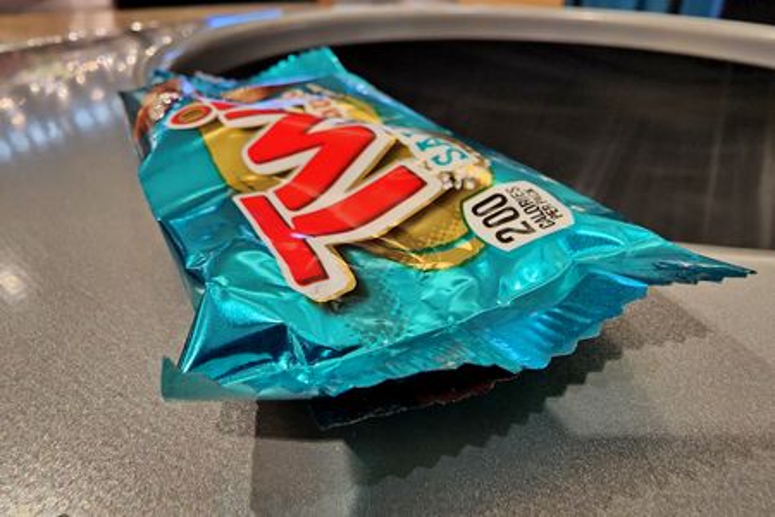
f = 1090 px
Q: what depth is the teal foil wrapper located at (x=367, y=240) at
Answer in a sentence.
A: From the viewpoint of this photo, the teal foil wrapper located at (x=367, y=240) is 18.1 cm away.
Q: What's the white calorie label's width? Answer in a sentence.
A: A gripper closing on the white calorie label needs an opening of about 1.1 cm.
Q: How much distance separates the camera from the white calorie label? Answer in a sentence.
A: The distance from the camera to the white calorie label is 18.4 cm.
